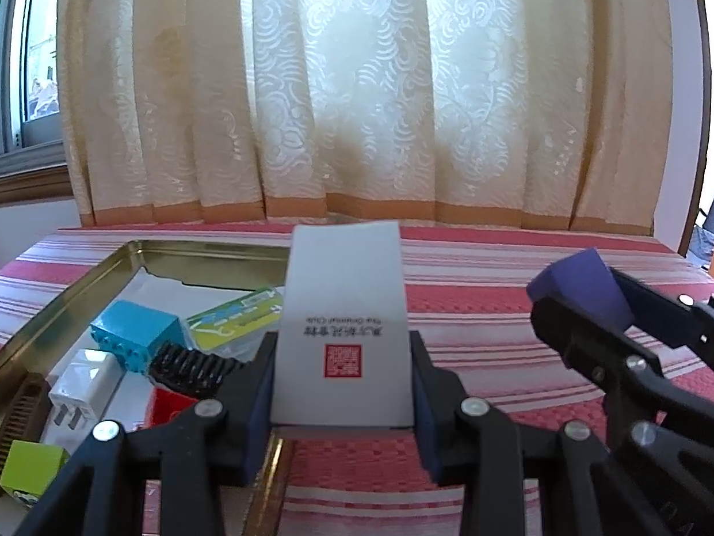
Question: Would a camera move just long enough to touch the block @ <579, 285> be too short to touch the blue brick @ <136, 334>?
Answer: yes

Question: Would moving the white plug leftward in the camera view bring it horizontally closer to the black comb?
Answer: no

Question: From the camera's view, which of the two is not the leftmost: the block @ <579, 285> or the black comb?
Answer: the block

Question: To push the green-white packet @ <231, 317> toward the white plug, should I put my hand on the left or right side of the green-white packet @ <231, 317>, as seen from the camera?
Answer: right

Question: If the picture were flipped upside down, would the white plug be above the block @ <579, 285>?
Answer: yes

